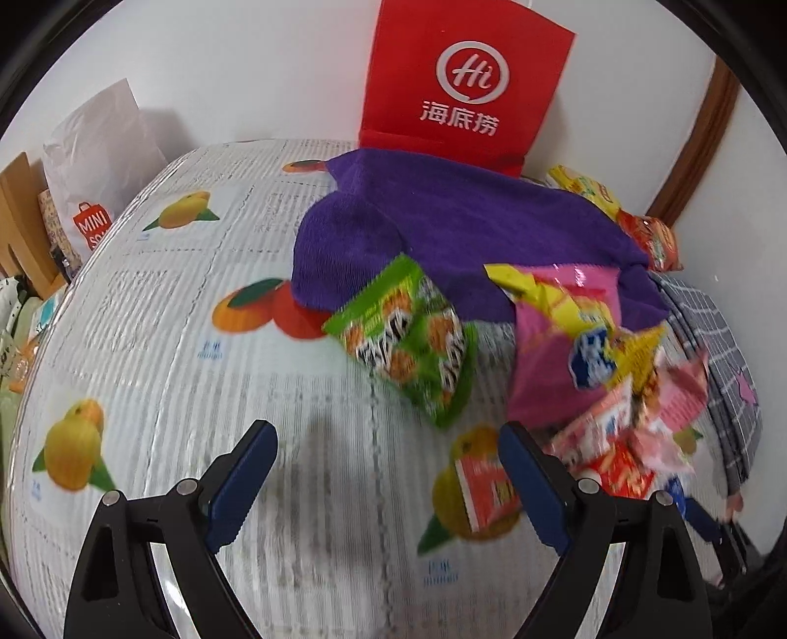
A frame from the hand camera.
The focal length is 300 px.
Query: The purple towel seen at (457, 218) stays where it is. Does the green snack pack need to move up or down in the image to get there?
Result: up
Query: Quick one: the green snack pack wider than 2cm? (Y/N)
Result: Y
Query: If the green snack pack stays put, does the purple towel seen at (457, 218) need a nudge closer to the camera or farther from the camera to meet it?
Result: closer
